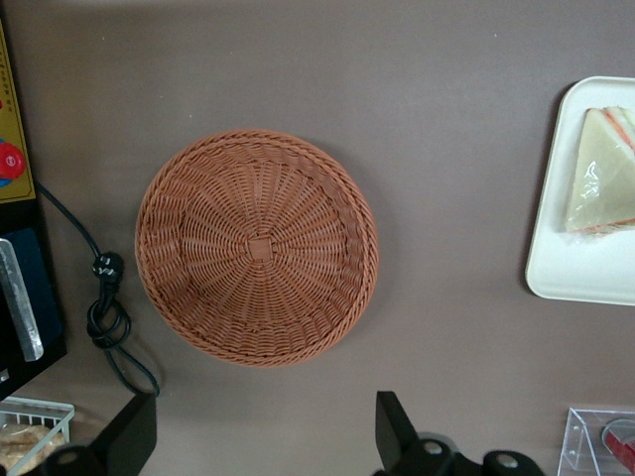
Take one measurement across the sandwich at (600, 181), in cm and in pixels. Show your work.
Actual size ≈ 14.8 cm
Endpoints: (600, 108), (600, 233)
Apparent size = 233 − 108 = 125 px
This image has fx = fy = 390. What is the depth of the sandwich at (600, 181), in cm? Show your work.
Depth = focal length × actual size ÷ apparent size = 390 × 14.8 ÷ 125 = 46.2 cm
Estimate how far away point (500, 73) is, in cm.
44.3
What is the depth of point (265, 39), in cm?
45.3
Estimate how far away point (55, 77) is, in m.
0.48
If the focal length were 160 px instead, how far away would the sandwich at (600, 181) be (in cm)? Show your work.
Depth = focal length × actual size ÷ apparent size = 160 × 14.8 ÷ 125 = 18.9 cm
